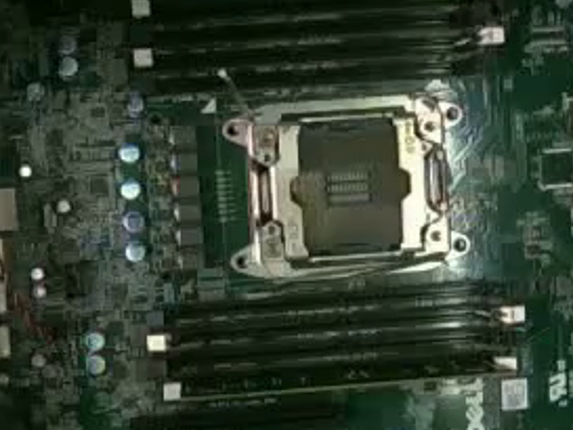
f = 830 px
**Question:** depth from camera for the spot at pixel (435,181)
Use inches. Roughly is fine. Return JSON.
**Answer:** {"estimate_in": 14}

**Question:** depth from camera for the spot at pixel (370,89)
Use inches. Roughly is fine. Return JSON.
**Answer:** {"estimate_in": 14}

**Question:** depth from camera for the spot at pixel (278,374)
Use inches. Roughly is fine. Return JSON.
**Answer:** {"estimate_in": 14}

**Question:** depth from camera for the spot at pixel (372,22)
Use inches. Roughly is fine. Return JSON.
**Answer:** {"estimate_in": 14}

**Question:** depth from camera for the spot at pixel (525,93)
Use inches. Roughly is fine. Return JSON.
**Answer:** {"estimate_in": 15}

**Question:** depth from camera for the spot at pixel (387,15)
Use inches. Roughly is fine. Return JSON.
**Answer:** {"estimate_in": 14}

